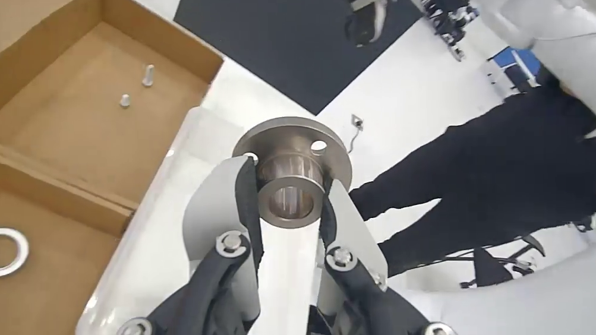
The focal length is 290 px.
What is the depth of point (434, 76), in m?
3.957
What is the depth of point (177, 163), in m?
0.431
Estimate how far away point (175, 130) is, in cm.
44.9
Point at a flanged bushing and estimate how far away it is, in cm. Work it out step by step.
Position in the image: (298, 145)
Opposite edges: (258, 186), (344, 146)
Size in the image = sqrt((344 - 258)^2 + (186 - 146)^2) = 95 px
Physical size ≈ 4.1 cm
Distance from the camera = focal length * physical size / size in the image = 290 * 4.1 / 95 = 12.5 cm
